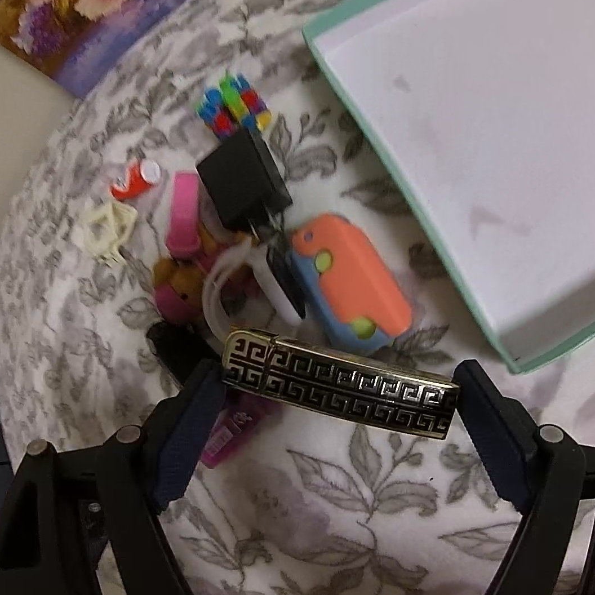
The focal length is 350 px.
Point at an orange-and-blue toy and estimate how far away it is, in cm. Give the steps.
Position in the image: (355, 280)
Edges: (308, 221), (385, 346)
Size in the image = sqrt((385 - 308)**2 + (346 - 221)**2) = 147 px
Physical size ~ 7.0 cm
Distance = focal length * physical size / size in the image = 350 * 7.0 / 147 = 16.7 cm
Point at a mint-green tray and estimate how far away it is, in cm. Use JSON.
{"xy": [535, 111], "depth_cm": 15.0}
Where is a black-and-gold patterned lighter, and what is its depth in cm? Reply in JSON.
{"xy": [338, 387], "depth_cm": 10.8}
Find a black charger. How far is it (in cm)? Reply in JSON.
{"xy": [242, 178], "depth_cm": 18.2}
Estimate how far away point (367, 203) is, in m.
0.182
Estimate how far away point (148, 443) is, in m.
0.068
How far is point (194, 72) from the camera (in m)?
0.260
